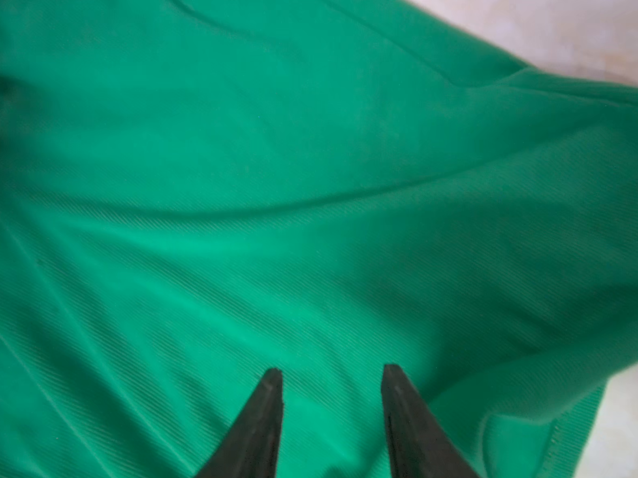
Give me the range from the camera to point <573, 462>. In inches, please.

around 5.2 in

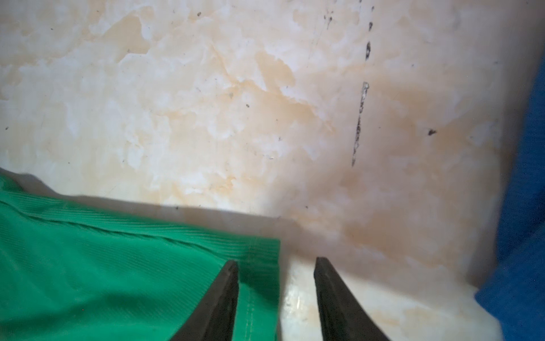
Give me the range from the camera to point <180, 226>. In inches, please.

around 4.9 in

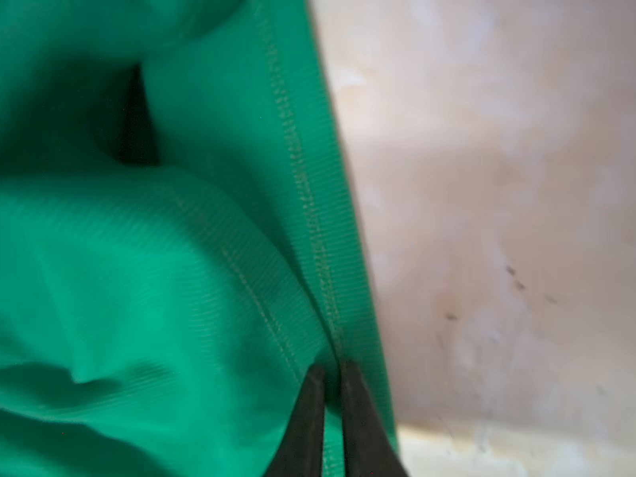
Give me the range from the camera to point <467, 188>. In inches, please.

around 3.1 in

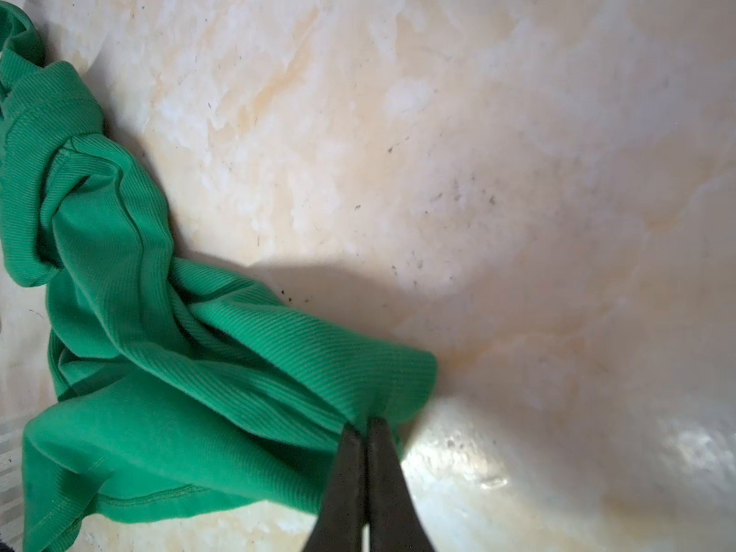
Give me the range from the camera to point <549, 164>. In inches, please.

around 3.5 in

